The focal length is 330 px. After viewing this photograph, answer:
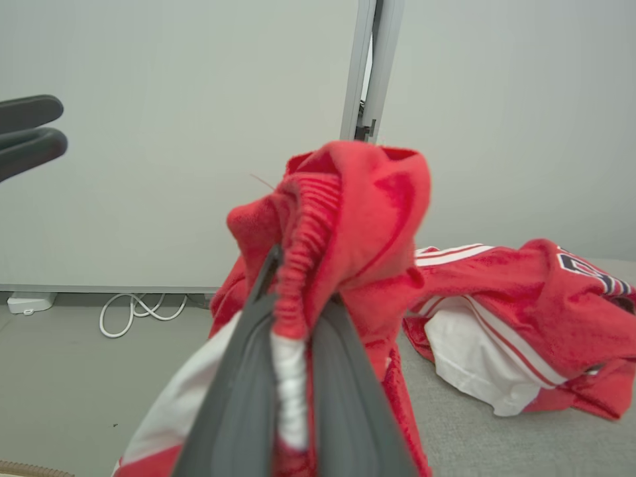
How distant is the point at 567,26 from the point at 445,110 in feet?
0.85

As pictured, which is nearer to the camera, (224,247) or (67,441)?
(67,441)

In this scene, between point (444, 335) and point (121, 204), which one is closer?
point (444, 335)

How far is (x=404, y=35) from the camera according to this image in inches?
22.94

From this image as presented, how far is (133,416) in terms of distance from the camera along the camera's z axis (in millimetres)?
563

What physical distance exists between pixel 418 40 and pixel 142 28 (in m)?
0.48

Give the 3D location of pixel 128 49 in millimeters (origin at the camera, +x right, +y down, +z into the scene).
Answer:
(-326, -327, 527)

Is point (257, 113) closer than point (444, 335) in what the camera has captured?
No

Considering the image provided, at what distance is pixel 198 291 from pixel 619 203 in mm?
1064

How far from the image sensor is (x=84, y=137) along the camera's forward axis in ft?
1.91

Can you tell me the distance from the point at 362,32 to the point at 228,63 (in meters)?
0.24

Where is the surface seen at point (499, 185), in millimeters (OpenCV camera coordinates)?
(408, -119, 752)

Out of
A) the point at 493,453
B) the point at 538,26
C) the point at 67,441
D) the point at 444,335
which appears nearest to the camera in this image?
the point at 493,453

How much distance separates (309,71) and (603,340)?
1.871ft

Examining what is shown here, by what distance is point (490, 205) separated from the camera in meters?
0.78

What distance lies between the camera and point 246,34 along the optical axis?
547 mm

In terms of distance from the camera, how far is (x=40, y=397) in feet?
1.84

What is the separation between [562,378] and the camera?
0.21 m

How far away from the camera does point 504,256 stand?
291 mm

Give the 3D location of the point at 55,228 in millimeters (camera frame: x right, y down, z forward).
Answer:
(-569, -21, 655)

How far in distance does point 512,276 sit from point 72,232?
0.80 m

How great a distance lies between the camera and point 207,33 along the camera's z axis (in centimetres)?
53.6

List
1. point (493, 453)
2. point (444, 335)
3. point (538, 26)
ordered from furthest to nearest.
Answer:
point (538, 26)
point (444, 335)
point (493, 453)
